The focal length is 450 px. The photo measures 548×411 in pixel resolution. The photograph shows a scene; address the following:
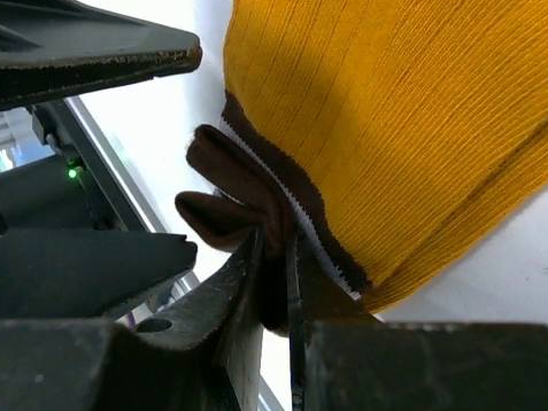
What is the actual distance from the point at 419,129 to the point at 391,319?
6.7 centimetres

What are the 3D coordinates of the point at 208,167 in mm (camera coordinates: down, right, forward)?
(-13, -22, 153)

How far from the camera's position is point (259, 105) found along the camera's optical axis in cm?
12.9

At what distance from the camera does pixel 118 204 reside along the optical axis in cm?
30.4

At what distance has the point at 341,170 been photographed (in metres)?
0.11

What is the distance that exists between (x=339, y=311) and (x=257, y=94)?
0.07m

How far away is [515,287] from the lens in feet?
0.31

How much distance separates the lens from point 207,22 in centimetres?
14.6

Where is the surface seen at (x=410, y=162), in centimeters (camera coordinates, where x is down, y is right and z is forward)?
(-0.9, 2.9, 9.3)

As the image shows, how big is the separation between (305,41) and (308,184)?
0.129ft

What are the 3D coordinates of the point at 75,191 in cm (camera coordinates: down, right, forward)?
(-1.0, -13.4, 30.9)

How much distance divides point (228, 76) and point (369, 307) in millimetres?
80

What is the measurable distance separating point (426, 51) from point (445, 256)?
1.81 inches

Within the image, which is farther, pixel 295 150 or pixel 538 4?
pixel 295 150

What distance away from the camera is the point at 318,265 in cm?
10.8

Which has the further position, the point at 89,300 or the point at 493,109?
the point at 89,300

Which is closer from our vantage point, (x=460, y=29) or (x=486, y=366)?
(x=486, y=366)

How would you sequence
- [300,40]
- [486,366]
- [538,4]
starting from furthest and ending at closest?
[300,40] → [538,4] → [486,366]

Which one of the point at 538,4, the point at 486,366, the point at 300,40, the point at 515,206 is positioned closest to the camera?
the point at 486,366

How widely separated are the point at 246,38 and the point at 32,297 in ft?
0.34

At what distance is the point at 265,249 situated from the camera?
4.94 inches

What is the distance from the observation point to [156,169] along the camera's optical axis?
0.24 metres

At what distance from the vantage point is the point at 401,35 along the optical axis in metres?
0.08
